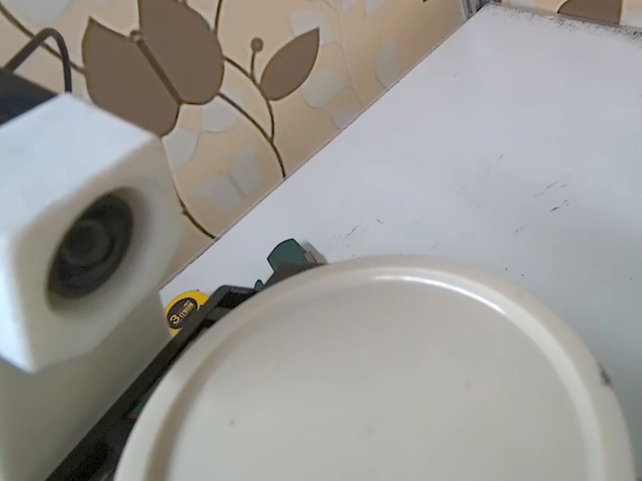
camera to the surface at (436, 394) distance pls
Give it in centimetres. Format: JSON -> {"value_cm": 8.3}
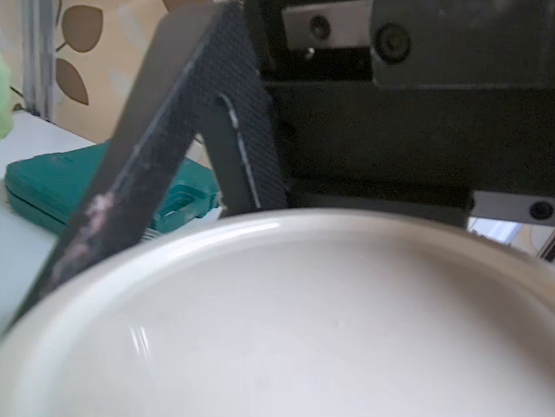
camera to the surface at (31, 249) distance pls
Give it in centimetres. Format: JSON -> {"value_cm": 51.7}
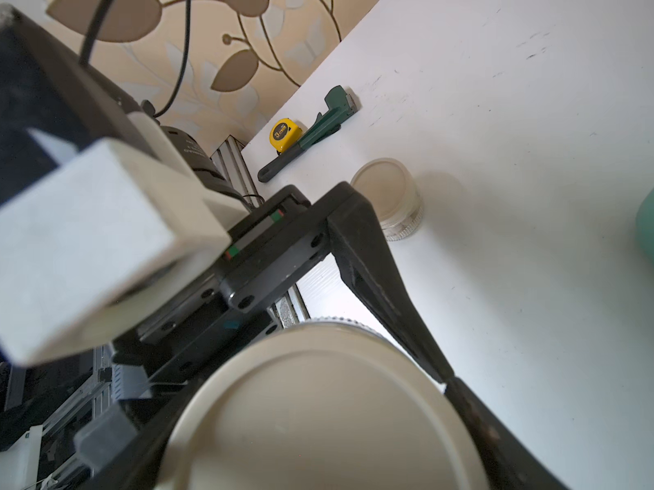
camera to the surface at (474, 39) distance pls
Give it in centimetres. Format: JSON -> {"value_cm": 39.0}
